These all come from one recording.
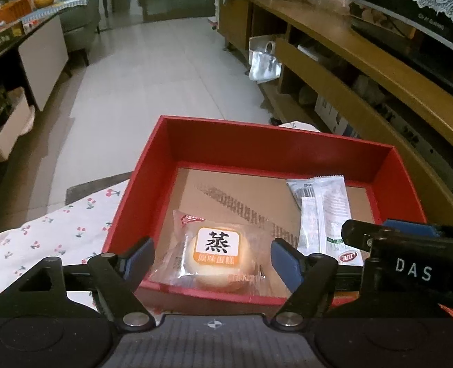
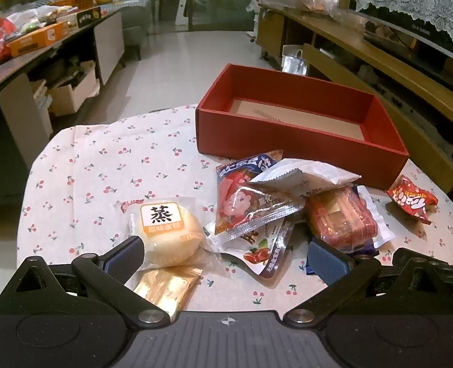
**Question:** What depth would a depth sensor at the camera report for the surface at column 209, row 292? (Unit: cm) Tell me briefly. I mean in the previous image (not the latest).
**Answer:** The surface at column 209, row 292 sits about 15.6 cm away.

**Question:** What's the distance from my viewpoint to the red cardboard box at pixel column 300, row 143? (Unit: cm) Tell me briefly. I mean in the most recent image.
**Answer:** Estimated at 30.1 cm.

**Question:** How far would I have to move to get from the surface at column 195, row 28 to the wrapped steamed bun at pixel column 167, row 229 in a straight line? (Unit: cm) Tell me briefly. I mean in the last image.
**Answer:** Approximately 265.7 cm.

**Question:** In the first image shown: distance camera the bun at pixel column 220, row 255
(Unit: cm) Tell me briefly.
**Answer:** Close to 20.0 cm.

